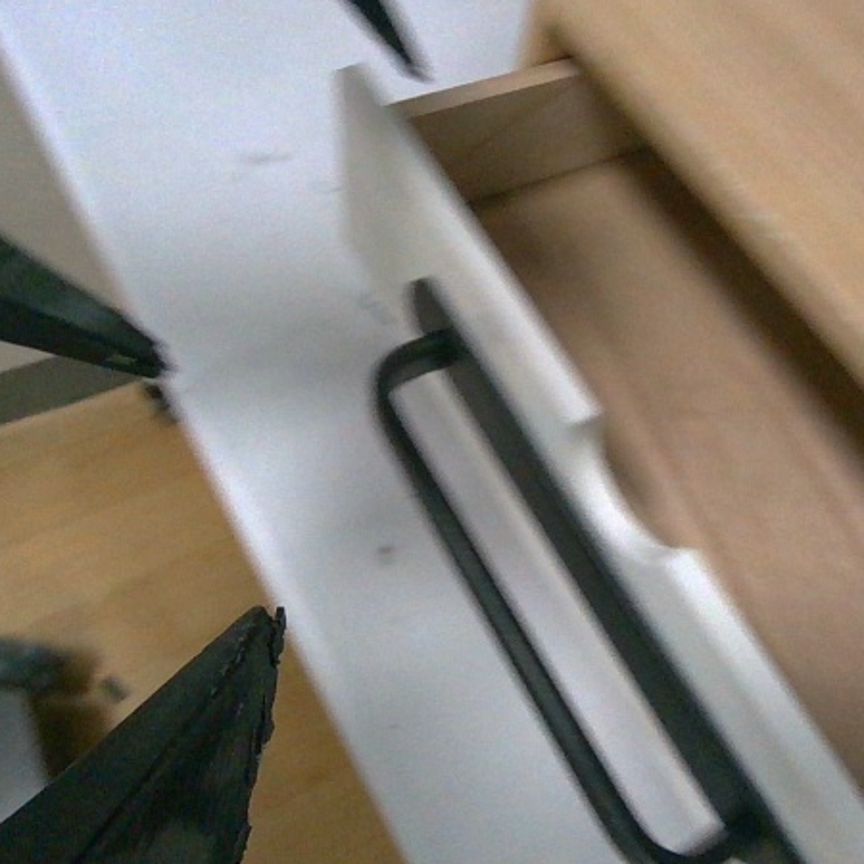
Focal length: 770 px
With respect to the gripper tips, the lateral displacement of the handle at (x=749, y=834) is 0.05 m to the right.
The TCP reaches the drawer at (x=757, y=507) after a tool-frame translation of 0.08 m to the right, 0.09 m down and 0.15 m forward.
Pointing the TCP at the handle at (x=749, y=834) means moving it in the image down.
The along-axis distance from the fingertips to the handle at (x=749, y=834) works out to 0.03 m.
